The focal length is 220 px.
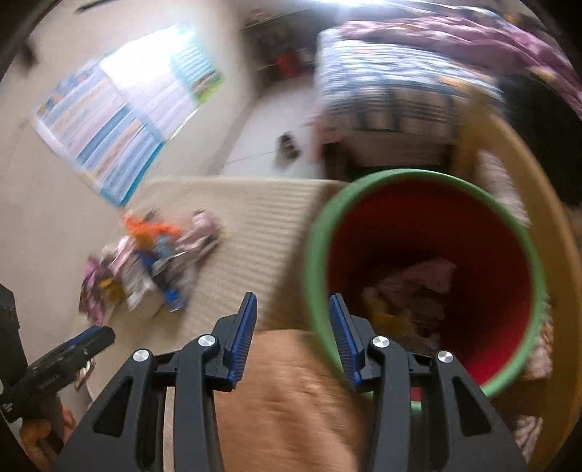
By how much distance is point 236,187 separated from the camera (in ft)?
1.150

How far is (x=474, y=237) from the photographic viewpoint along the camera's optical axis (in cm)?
21.4

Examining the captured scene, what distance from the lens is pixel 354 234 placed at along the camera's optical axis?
240mm

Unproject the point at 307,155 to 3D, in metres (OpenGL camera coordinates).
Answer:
(0.076, 0.437, -1.034)

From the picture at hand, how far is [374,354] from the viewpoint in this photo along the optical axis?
2.84 inches

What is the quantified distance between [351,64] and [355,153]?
261 mm

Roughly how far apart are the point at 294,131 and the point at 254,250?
114.1 cm

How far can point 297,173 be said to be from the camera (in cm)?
99.4

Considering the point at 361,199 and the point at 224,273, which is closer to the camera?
the point at 361,199

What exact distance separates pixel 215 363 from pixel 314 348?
11.9cm

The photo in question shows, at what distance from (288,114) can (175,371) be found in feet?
5.193

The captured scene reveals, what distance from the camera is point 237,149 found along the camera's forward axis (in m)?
1.300

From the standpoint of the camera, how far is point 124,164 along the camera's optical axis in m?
0.647

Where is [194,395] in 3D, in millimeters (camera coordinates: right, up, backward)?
(-28, -44, -49)

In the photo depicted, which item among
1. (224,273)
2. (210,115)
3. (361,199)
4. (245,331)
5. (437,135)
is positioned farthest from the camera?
(210,115)

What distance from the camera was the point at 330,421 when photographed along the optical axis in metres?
0.123

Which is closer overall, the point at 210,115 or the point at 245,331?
the point at 245,331

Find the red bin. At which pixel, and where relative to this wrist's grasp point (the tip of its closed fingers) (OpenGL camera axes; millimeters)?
[429,232], offset (179, 53, -123)
